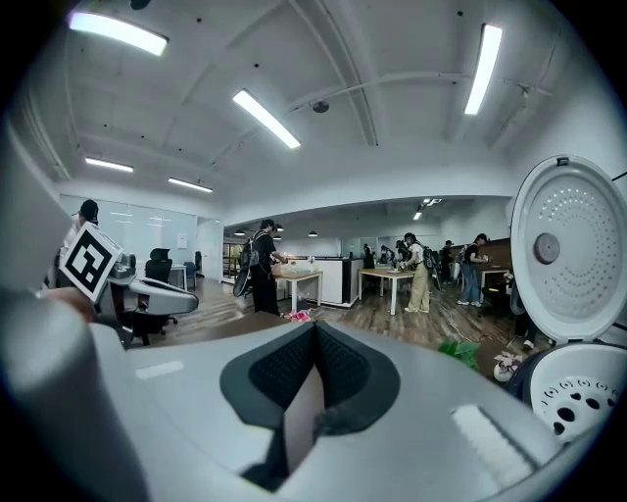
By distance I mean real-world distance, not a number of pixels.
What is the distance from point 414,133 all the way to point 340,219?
3641mm

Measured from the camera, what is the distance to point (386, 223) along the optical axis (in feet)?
15.80

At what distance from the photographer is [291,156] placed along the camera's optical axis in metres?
3.32

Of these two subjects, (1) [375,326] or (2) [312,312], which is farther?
(2) [312,312]

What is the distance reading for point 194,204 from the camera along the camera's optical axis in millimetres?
3959

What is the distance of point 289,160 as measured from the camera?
11.478ft

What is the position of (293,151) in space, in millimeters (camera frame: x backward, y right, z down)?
(-3126, -551, -2318)

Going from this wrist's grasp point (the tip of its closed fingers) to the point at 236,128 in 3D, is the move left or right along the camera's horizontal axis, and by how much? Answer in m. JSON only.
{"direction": "left", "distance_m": 1.623}

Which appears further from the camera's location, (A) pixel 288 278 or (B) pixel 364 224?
(B) pixel 364 224

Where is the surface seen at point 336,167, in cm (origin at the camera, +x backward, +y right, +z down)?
(-296.7, 43.0, -178.3)

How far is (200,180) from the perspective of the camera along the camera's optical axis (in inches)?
161.30

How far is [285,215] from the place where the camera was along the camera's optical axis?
3728mm

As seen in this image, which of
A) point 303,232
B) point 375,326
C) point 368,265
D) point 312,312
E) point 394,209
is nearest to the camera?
point 375,326

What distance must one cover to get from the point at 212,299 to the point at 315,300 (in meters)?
2.42

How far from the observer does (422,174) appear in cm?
218.5

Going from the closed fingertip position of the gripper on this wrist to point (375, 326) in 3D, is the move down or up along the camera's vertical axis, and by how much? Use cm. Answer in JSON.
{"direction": "down", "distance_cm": 109.8}

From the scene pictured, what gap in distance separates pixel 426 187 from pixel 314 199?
2234 mm

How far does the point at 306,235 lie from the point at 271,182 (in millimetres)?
2612

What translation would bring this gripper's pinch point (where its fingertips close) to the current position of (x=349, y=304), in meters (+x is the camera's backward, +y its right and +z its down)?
(-2.690, 0.650, 1.035)

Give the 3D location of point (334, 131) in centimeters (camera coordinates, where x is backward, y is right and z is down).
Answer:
(-247.1, 35.2, -231.6)

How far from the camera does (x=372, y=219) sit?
500.7cm

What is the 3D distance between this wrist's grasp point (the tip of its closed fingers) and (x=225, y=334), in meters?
0.65

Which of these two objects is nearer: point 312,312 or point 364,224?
point 312,312

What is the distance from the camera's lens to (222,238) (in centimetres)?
490.3

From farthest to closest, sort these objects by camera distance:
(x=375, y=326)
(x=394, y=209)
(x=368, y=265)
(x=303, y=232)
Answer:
(x=303, y=232) → (x=394, y=209) → (x=368, y=265) → (x=375, y=326)

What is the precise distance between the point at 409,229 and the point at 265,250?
15.210ft

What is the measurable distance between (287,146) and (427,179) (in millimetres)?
2984
